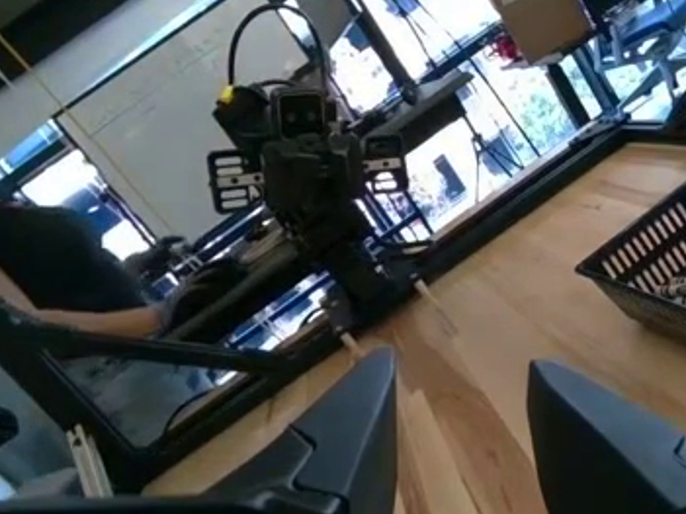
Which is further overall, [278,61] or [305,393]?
[278,61]

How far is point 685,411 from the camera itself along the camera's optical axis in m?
0.325

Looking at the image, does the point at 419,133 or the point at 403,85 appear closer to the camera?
the point at 419,133

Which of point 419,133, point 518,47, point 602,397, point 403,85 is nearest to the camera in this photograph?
point 602,397

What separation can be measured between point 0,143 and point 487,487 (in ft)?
12.702

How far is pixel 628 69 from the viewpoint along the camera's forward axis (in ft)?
11.008

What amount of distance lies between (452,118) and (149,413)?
0.716 meters

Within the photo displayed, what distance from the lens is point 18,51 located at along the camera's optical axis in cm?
357.8

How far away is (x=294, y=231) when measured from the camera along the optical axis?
0.726 meters

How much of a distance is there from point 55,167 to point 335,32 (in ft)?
8.966

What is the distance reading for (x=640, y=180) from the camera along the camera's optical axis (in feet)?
2.053

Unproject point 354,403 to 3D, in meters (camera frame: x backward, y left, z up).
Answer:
(-0.083, -0.002, -0.019)

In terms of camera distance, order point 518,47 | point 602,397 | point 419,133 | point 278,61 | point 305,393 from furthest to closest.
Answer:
point 278,61 > point 518,47 > point 419,133 > point 305,393 > point 602,397

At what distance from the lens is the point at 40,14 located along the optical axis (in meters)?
3.563

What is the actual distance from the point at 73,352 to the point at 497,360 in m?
0.503

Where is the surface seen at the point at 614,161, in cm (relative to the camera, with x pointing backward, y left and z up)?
(-71.4, -31.9, 11.3)

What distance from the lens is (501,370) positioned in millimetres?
487

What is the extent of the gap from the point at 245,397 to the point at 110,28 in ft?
10.944

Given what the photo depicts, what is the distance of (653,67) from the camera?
10.981ft

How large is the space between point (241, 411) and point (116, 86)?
290.3cm

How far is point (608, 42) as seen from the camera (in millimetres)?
3321

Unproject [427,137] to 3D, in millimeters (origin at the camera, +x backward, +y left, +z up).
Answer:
(-1159, -157, 218)
